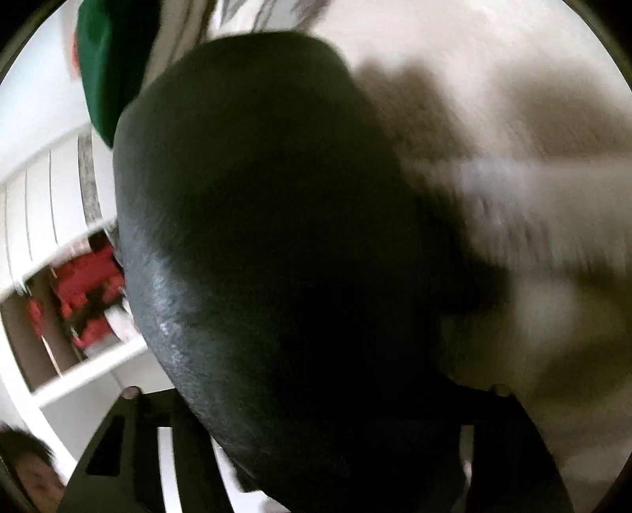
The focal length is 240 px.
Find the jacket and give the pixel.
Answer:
[268,252]

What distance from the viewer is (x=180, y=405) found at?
67 millimetres

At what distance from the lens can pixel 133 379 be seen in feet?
6.104

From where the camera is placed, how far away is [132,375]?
6.149 ft
